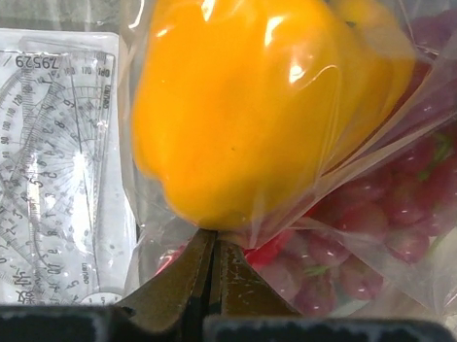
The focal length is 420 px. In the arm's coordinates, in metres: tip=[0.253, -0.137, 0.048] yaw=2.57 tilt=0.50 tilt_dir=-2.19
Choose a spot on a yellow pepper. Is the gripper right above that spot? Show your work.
Yellow pepper: pixel (277, 68)
Going straight down, the gripper lands at: (219, 186)
Gap right in the picture ≈ 0.015 m
Gap up in the picture ≈ 0.061 m
Picture right, in the arm's axes = (cos(yaw), sin(yaw)) = (cos(2.57), sin(2.57)) = (-0.841, 0.541)
Picture up, in the arm's axes = (-sin(yaw), cos(yaw)) = (-0.541, -0.841)
Move = gap right × picture right + gap up × picture up = 0.015 × (-0.841, 0.541) + 0.061 × (-0.541, -0.841) = (-0.046, -0.043) m
Goal = tip + move = (0.253, -0.137) + (-0.046, -0.043) = (0.207, -0.180) m
Distance to move = √((-0.046)² + (-0.043)²) = 0.063 m
Lined up (within 0.02 m)? 0.063 ≥ 0.02, so no
